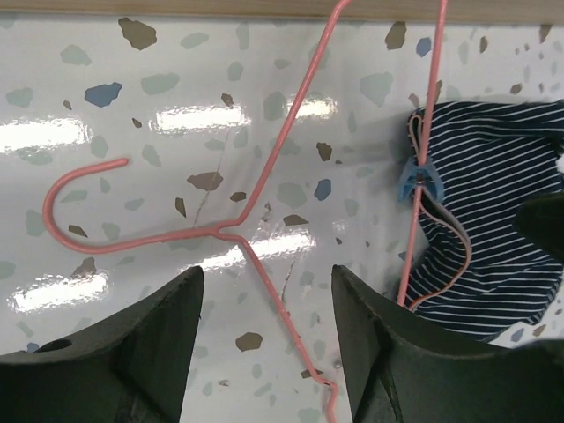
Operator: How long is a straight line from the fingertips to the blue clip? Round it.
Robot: approx. 13 cm
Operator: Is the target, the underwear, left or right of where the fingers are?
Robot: right
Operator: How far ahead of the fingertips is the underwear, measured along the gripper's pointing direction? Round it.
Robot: approx. 6 cm
